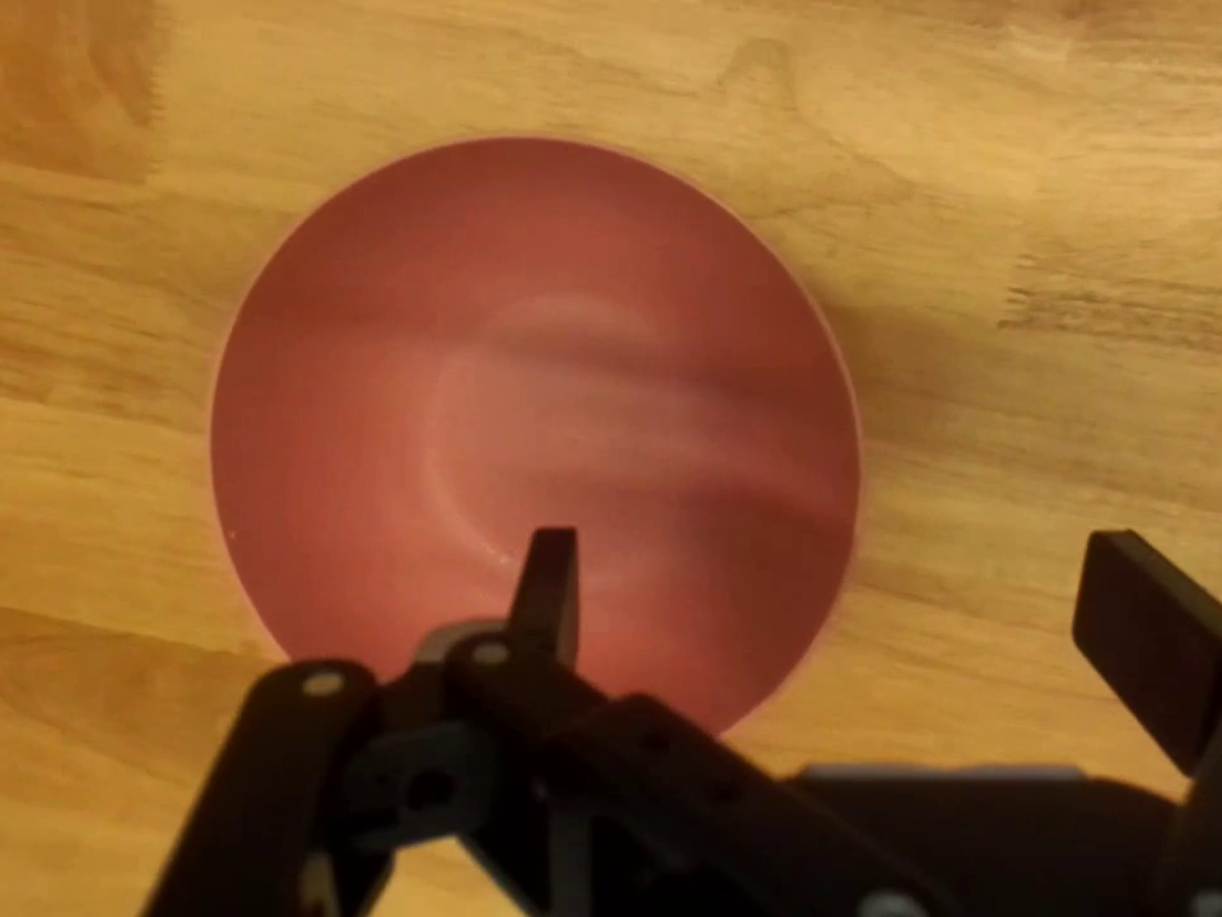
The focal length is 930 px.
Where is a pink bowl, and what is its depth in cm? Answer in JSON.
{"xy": [532, 348], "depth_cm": 29.9}
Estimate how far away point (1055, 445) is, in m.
0.289
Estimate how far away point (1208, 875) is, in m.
0.072
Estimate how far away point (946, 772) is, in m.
0.097
